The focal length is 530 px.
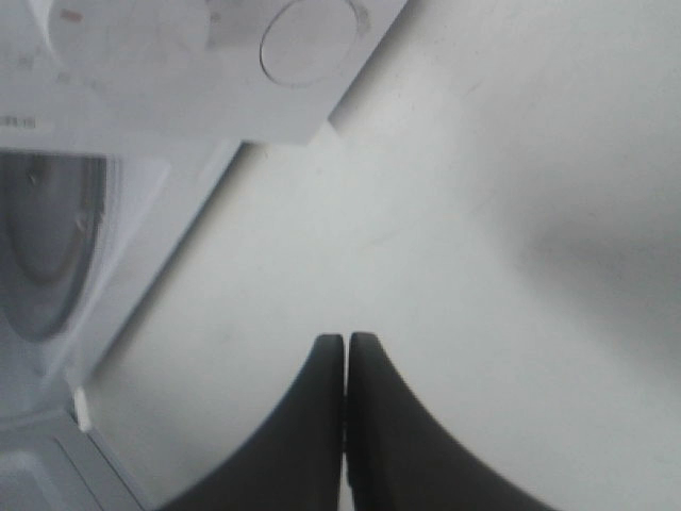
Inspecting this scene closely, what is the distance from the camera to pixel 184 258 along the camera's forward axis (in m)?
0.328

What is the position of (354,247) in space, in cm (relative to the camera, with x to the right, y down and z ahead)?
(0.6, 0.6, 22.9)

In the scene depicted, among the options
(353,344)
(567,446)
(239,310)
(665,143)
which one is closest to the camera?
(353,344)

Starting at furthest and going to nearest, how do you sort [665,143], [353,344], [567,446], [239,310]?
[239,310], [567,446], [665,143], [353,344]

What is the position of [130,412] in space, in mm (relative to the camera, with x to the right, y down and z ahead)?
(-151, 127, 383)

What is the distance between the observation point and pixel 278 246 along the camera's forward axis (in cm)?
26.5

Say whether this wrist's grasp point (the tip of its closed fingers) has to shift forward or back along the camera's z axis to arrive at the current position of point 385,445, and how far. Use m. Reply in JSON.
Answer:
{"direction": "back", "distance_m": 0.045}

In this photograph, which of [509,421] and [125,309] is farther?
[125,309]

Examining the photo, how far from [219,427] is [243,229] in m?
0.116

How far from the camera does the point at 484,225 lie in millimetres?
185

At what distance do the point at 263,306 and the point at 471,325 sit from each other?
122 mm

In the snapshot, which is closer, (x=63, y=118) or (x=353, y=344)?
(x=353, y=344)

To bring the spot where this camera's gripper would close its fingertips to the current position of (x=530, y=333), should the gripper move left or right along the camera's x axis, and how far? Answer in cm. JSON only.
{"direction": "right", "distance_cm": 6.2}

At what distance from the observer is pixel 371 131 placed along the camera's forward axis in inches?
8.68

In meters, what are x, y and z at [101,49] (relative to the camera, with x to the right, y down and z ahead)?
(-0.056, -0.043, 0.125)

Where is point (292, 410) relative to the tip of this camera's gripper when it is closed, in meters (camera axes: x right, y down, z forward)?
(-0.008, -0.003, -0.036)

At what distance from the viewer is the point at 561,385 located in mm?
167

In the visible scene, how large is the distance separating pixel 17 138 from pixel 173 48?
0.060 m

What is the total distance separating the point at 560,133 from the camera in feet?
0.543

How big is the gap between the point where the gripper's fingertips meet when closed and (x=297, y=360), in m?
0.141

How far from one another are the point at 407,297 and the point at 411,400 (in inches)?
4.77

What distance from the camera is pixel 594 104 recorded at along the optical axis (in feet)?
0.519

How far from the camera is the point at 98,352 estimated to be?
0.358 metres

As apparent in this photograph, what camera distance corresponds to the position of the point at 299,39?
17.4cm

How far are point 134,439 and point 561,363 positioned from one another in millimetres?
319

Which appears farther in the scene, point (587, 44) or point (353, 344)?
point (587, 44)
